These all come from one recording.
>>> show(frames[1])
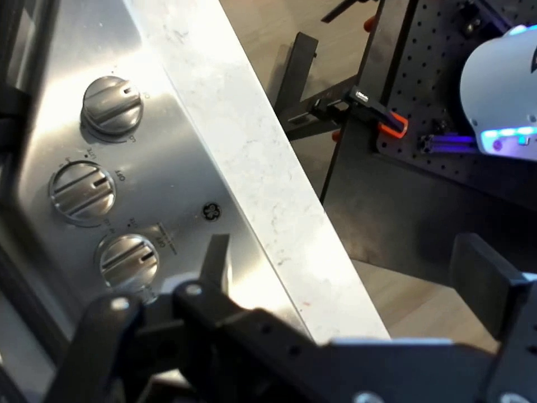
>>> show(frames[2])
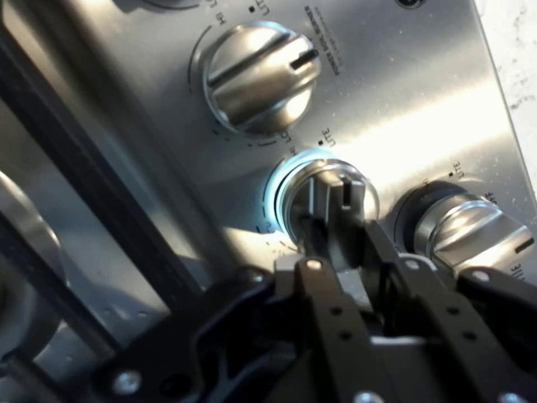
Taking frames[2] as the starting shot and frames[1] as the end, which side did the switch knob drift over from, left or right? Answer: right
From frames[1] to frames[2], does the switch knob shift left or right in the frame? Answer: right
